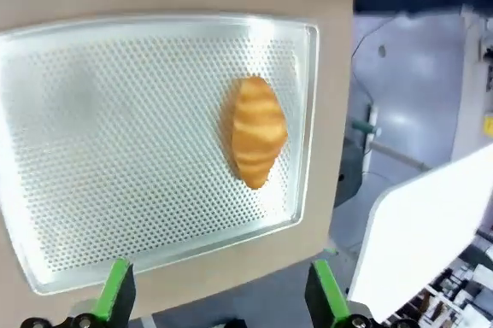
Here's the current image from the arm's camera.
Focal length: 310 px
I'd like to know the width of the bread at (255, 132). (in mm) 65mm
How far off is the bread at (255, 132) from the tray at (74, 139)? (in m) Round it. 0.20m
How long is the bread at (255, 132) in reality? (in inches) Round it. 5in
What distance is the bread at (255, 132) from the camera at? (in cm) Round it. 34cm
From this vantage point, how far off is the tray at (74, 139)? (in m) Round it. 0.30m
